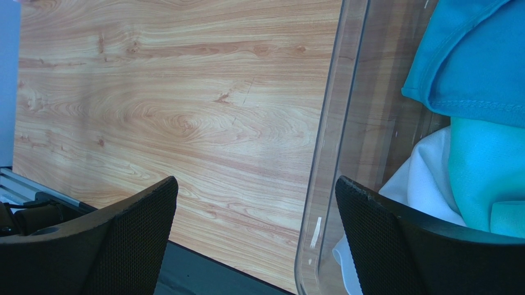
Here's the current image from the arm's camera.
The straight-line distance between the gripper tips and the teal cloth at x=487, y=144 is 5.7 inches.
